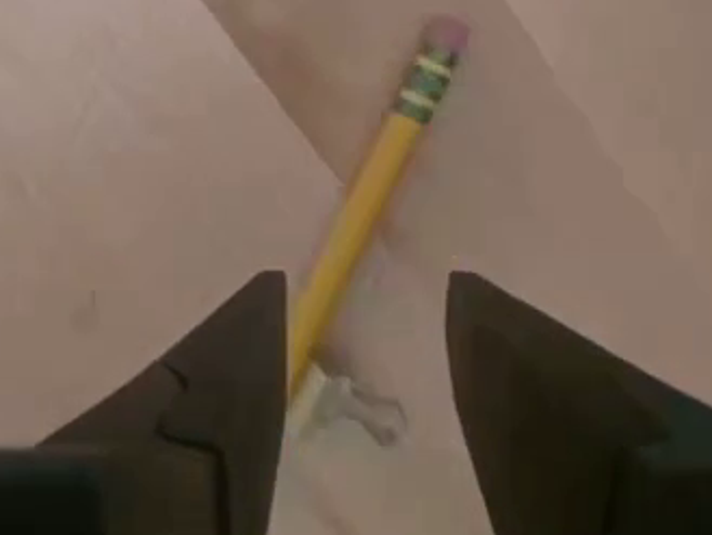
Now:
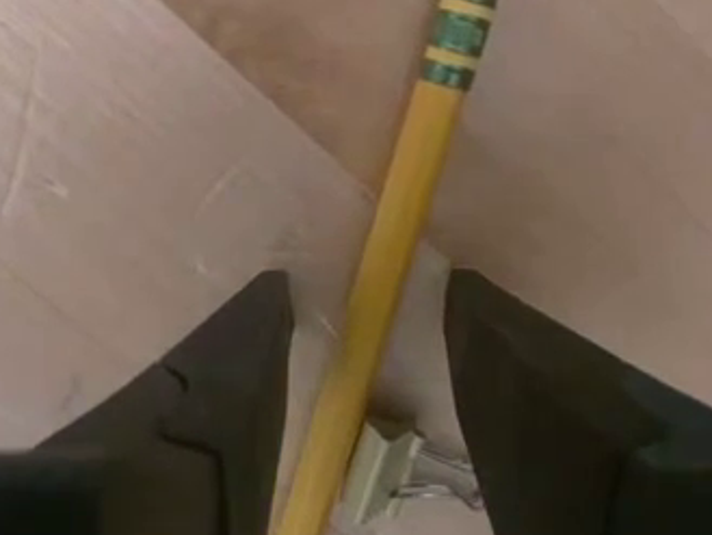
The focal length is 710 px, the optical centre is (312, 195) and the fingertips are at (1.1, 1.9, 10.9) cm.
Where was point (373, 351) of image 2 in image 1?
[322, 311]
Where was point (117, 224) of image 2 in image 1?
[153, 179]
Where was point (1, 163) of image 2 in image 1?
[72, 121]
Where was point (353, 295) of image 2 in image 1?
[317, 264]
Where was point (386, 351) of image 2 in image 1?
[334, 313]
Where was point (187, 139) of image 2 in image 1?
[217, 126]
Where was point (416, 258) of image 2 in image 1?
[370, 242]
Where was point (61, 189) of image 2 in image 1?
[113, 146]
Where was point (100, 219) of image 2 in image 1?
[140, 173]
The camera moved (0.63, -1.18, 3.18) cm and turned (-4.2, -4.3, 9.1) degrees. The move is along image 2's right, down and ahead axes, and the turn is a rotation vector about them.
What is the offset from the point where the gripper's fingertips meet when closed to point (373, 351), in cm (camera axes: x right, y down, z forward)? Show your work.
Same point in image 1: (322, 311)
Lens distortion: small
Corrected for the turn = (322, 311) rotated by (4.2, 4.3, -9.1) degrees = (389, 251)
Shift in y = 251 - 351 = -100 px
Pixels from centre = 251 - 195 = 56 px
Depth = (focal length * move down - pixels from centre * move ahead) / shift = (710 * (-1.18) - 56 * 3.18) / (-100) = (-837.8 - 178.08) / (-100) = -1015.88 / (-100) = 10.2 cm
Right of the camera = (x - centre x) * depth / focal length = (373 - 312) * 10.2 / 710 = 0.9 cm
Down from the camera = (y - centre y) * depth / focal length = (351 - 195) * 10.2 / 710 = 2.2 cm
Offset = (right, down, depth) - fingertips = (0.9, 2.2, 10.2) - (1.1, 1.9, 10.9) = (-0.2, 0.3, -0.7) cm
Between the fingers? yes
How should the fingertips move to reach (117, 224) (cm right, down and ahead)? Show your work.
Same point in image 1: (153, 179)
Lens distortion: small
Corrected for the turn = (153, 179) rotated by (4.2, 4.3, -9.1) degrees = (203, 148)
Shift in x = 203 - 117 = 86 px
Pixels from centre = 203 - 312 = -109 px
Depth = (focal length * move right - pixels from centre * move ahead) / shift = (710 * 0.63 - (-109) * 3.18) / 86 = (447.3 - (-346.62)) / 86 = 793.92 / 86 = 9.2 cm
Right of the camera = (x - centre x) * depth / focal length = (117 - 312) * 9.2 / 710 = -2.5 cm
Down from the camera = (y - centre y) * depth / focal length = (224 - 195) * 9.2 / 710 = 0.4 cm
Offset = (right, down, depth) - fingertips = (-2.5, 0.4, 9.2) - (1.1, 1.9, 10.9) = (-3.6, -1.5, -1.7) cm
Between the fingers? no
